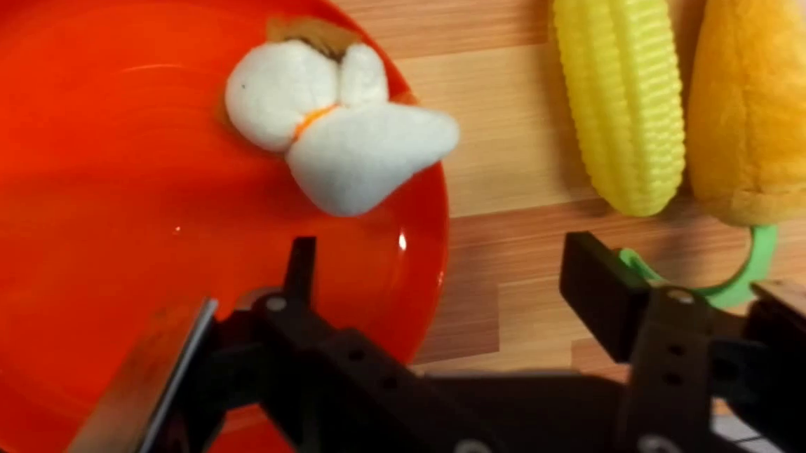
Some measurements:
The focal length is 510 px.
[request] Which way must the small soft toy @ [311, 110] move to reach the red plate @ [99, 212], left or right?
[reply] Left
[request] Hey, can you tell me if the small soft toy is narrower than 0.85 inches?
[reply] No
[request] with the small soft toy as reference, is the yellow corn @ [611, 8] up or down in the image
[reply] Up
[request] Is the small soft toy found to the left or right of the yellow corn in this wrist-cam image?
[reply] Left
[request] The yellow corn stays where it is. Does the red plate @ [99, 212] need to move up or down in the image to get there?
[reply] Up
